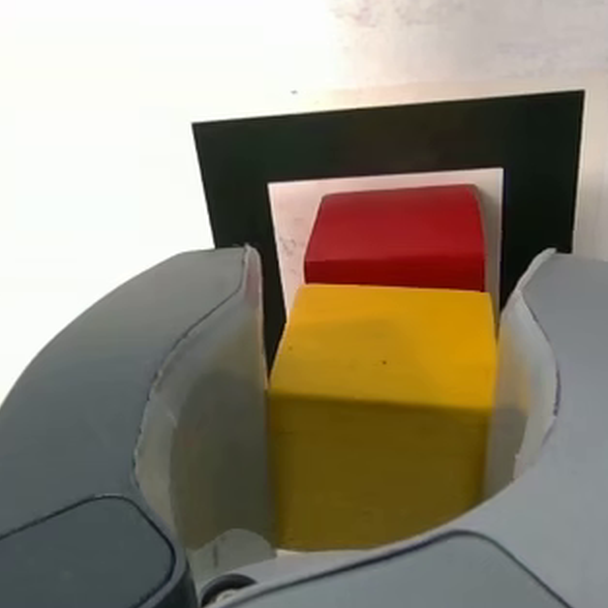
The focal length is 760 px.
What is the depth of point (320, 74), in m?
0.187
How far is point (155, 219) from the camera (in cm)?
21.8
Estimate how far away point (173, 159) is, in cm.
20.7
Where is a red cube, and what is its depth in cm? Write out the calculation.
Location: (403, 237)
Edges: (310, 237), (483, 237)
Size in pixels = 483 - 310 = 173 px
True size ≈ 4.0 cm
Depth = focal length × true size / size in pixels = 760 × 4.0 / 173 = 17.6 cm
